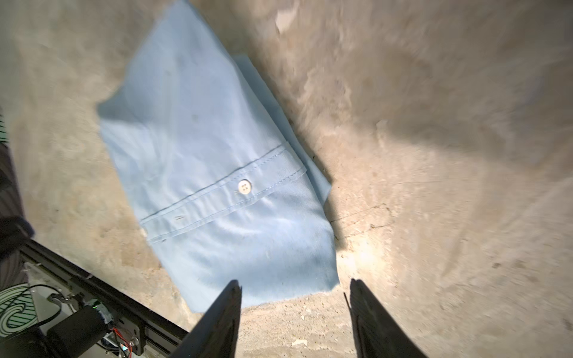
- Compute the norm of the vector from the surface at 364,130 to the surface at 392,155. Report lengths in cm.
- I get 2.9 cm.
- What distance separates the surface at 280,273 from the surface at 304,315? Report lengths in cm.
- About 8.3 cm.
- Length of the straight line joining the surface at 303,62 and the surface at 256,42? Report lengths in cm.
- Roughly 4.9 cm in a straight line.
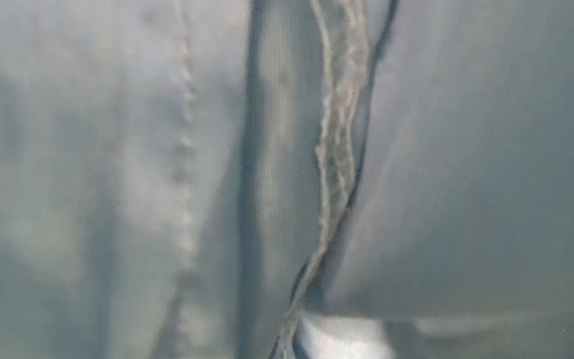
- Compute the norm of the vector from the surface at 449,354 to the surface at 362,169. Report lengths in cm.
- I get 3.8 cm.
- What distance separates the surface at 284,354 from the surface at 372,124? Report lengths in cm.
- About 5.2 cm.
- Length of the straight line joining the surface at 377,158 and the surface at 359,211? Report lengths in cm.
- Roughly 1.0 cm in a straight line.
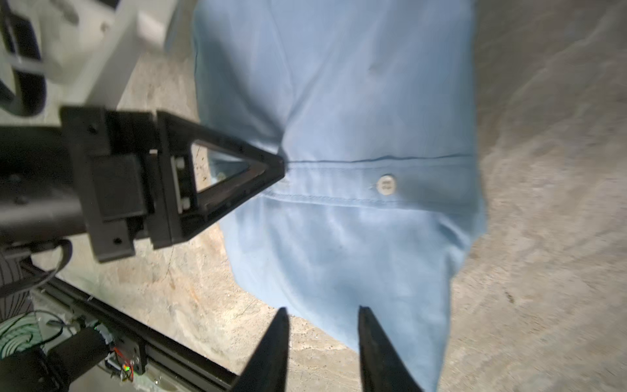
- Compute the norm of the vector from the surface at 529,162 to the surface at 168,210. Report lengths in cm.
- I get 22.1 cm.
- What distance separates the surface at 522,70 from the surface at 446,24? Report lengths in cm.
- About 6.0 cm.
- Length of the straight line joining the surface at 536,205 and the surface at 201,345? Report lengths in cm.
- Roughly 41.9 cm in a straight line.
